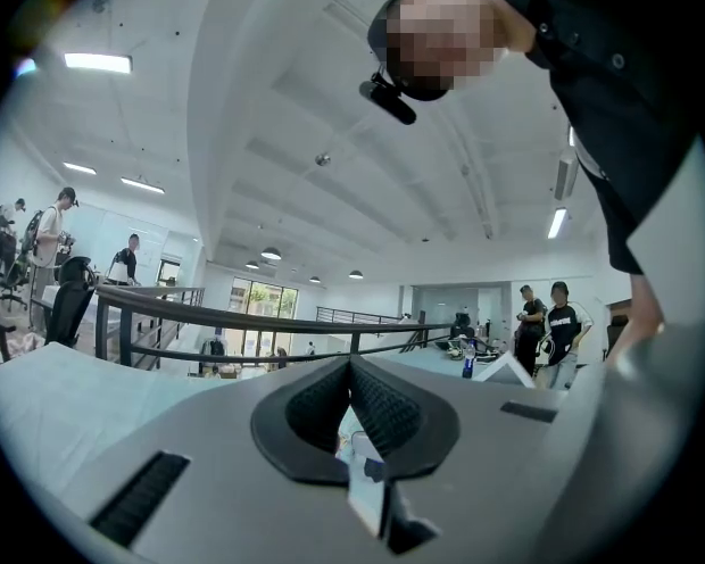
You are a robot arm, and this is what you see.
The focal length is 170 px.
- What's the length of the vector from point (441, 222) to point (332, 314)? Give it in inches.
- Roughly 207.4 in
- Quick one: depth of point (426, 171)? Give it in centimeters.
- Roughly 275.1 cm
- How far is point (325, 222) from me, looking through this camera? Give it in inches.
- Roughly 209.1 in
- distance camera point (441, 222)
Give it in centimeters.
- Roughly 442.5 cm
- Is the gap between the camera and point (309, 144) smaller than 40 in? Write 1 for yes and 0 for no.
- 0
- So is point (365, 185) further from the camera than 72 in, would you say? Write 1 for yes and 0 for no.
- 1
